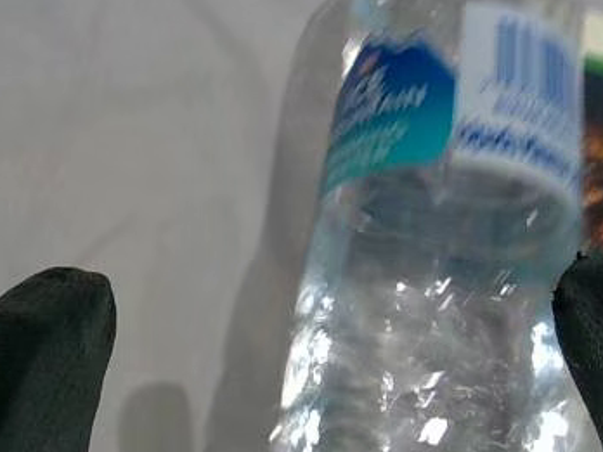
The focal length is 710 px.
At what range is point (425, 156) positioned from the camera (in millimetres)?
138

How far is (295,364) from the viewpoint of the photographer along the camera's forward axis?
149mm

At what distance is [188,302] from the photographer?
0.506 feet

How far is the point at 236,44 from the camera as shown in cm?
17.9

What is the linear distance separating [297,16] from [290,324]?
3.27 inches

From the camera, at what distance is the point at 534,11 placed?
6.10 inches

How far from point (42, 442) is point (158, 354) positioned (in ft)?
0.25

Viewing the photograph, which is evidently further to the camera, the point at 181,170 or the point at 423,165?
the point at 181,170

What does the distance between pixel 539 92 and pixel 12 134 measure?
117 mm

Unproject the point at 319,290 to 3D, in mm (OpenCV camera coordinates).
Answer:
(4, 14, 152)

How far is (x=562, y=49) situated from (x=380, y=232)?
0.188ft

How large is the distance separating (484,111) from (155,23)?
88 mm

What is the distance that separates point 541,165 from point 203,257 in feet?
0.24

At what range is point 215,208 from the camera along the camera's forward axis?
163 millimetres

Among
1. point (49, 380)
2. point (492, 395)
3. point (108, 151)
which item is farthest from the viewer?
point (108, 151)

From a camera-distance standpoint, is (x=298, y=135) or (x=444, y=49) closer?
(x=444, y=49)

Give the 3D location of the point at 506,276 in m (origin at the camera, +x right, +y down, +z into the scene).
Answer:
(0.041, 0.010, 0.141)

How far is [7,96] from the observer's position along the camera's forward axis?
164 mm

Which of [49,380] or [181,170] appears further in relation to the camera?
[181,170]

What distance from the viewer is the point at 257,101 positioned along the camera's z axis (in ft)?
0.57

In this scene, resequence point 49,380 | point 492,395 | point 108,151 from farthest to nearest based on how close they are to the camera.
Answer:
point 108,151 → point 492,395 → point 49,380

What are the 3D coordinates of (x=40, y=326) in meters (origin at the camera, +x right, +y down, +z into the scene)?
(-0.029, 0.011, 0.076)

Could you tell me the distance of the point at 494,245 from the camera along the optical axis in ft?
0.46
